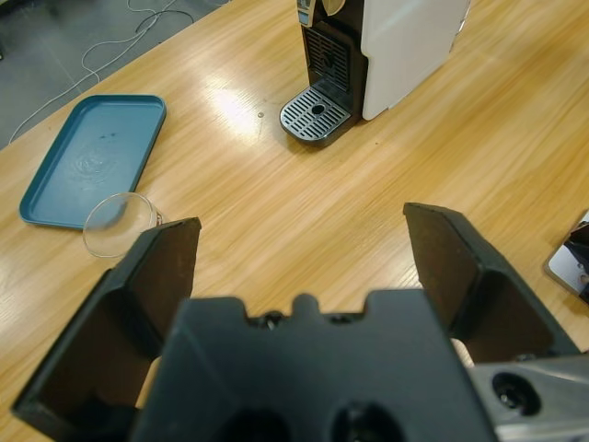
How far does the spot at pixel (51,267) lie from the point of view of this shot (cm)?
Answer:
35.6 centimetres.
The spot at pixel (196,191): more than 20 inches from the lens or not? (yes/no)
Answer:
No.
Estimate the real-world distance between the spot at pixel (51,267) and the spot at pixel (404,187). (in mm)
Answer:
473 millimetres.
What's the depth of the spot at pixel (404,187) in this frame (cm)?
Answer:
34.9 centimetres.
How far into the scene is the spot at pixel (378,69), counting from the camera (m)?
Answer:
0.319 metres.
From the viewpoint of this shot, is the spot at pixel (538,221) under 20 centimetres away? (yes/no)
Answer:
No.
